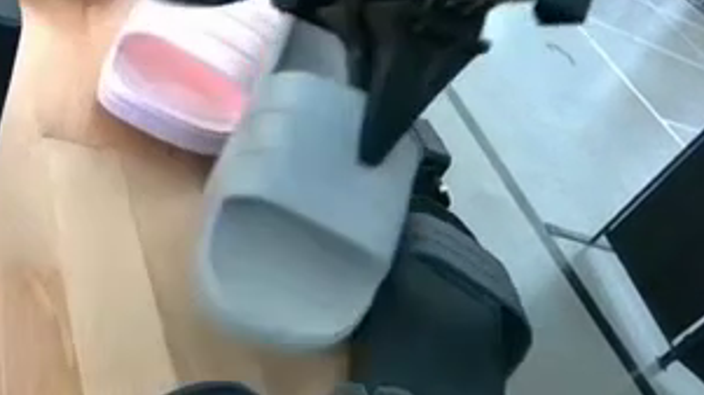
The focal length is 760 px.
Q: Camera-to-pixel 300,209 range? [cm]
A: 34.6
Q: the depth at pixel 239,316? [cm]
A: 34.4
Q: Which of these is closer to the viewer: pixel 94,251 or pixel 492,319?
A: pixel 94,251
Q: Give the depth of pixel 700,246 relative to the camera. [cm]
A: 229.2
